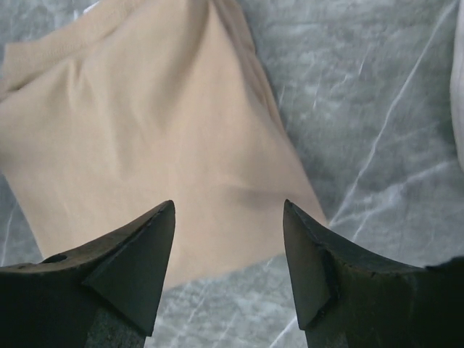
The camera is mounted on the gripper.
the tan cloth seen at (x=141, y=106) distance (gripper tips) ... 10.9 cm
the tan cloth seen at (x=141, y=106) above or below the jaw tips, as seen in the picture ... above
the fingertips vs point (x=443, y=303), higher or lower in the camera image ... higher
